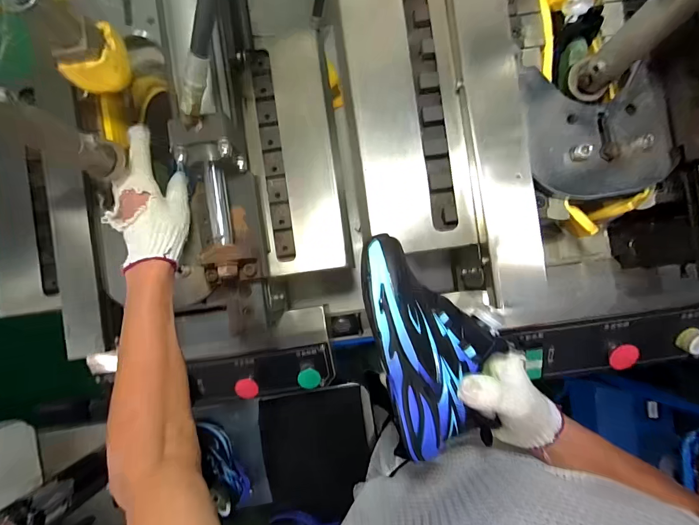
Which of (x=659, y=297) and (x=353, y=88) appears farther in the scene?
(x=659, y=297)

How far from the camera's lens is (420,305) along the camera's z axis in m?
0.292

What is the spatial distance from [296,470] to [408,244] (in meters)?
0.637

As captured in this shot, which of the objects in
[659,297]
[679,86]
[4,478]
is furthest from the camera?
[4,478]

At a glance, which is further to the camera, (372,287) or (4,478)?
(4,478)

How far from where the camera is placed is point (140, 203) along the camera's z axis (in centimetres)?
43.3

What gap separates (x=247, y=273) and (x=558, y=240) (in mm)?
429

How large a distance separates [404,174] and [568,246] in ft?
0.882

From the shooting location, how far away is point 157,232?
431mm

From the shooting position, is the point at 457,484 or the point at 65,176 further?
the point at 65,176

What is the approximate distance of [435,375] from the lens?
0.290 metres

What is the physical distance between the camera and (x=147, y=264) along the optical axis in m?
0.420

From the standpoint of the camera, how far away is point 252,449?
770mm

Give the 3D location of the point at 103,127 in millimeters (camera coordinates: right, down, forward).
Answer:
(-376, -204, 547)

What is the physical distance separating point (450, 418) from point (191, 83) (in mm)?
408

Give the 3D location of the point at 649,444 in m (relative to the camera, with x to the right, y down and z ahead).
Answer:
(1.003, 0.611, 1.118)

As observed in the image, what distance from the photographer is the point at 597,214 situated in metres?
0.437

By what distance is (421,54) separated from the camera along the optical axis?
42.9 centimetres

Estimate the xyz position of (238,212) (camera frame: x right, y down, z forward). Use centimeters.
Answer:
(-15.2, -6.7, 48.3)

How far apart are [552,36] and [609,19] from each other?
0.282ft

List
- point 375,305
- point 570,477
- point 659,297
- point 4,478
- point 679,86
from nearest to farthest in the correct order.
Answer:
point 375,305
point 570,477
point 679,86
point 659,297
point 4,478

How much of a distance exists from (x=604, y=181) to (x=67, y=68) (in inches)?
24.65

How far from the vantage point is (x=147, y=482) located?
0.300 metres
